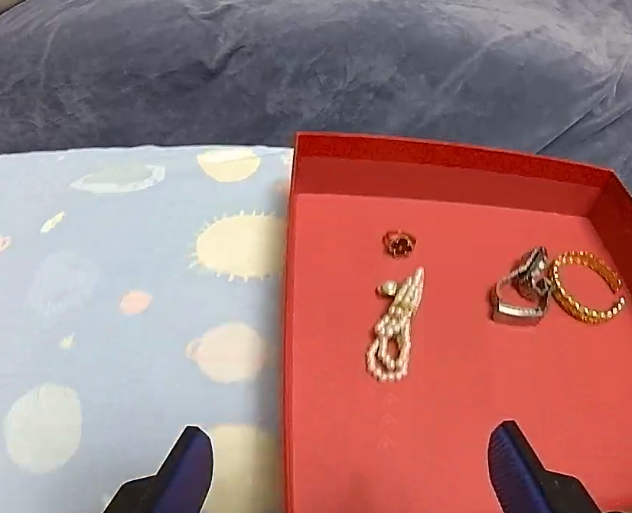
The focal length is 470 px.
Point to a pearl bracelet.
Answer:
(396, 324)

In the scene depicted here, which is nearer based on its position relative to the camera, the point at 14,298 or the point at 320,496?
the point at 320,496

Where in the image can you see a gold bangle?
(588, 286)

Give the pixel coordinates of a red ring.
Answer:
[400,241]

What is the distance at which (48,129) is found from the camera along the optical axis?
0.764 meters

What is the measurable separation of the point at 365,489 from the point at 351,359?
0.226ft

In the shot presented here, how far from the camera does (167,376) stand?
0.734 feet

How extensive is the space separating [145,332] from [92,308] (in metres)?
0.040

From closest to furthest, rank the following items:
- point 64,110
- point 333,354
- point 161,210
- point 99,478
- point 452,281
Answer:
point 99,478 < point 333,354 < point 452,281 < point 161,210 < point 64,110

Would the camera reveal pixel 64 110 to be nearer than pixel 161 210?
No

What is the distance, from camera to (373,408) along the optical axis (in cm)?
21.6

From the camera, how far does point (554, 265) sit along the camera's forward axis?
0.286 metres

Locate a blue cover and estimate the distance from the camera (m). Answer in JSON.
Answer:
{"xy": [350, 14], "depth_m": 0.702}

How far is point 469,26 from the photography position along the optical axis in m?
0.709

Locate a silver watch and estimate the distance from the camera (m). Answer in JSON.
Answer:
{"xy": [522, 290], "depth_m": 0.273}

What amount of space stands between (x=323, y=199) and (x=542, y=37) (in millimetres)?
664

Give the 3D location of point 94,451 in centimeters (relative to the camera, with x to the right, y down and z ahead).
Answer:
(-10.6, 8.7, 19.1)

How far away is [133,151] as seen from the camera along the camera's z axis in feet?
1.198

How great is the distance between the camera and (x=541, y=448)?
203mm

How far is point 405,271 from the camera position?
28.3 cm

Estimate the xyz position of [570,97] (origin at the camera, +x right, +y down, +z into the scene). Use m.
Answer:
(0.436, -0.293, 0.716)

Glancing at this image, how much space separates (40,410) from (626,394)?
0.323 metres
